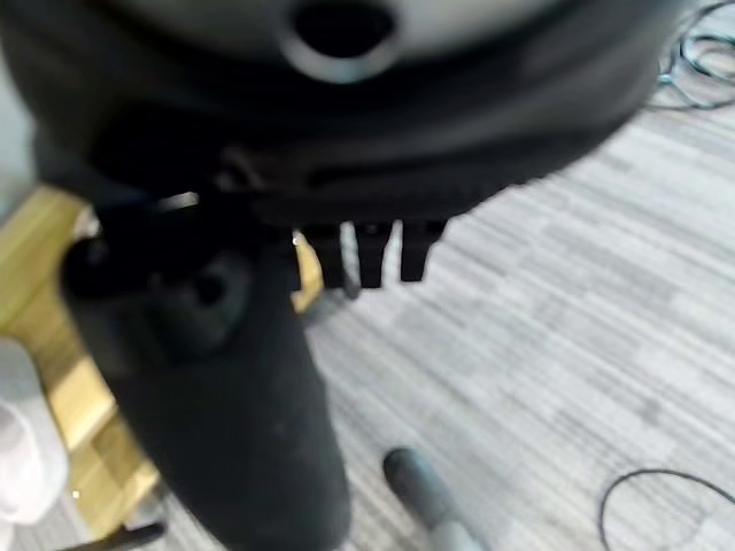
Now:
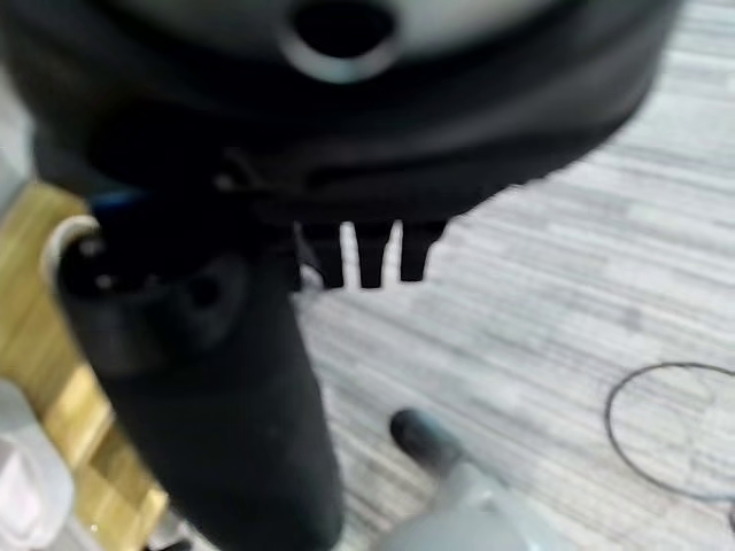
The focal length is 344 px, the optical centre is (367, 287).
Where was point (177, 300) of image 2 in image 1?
on the gripper
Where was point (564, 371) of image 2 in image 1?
[570, 448]
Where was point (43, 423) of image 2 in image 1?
[47, 396]
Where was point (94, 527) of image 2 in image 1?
[76, 493]
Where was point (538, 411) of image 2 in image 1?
[535, 483]
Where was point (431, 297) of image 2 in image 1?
[450, 339]
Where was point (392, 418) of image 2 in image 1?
[387, 453]
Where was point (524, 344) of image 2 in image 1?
[535, 411]
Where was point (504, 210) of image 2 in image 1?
[544, 267]
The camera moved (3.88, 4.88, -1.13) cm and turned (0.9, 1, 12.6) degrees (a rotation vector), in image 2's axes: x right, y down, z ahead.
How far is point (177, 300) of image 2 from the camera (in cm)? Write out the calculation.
In image 1: it moves with the camera, so can't triangulate
Depth by eye ≈ 6.6 cm
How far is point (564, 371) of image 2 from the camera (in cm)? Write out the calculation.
In image 1: (570, 448)
Lens distortion: small
With the camera's turn undone = (570, 448) rotated by (-0.9, -1, -12.6) degrees = (594, 405)
Disparity in y = 405 - 371 = 34 px
Pixels from centre = 405 - 287 = 118 px
Depth = (focal length × move down - pixels from centre × move ahead) / disparity = (344 × 4.88 - 118 × (-1.13)) / 34 = (1678.72 - (-133.34)) / 34 = 1812.06 / 34 = 53.3 cm
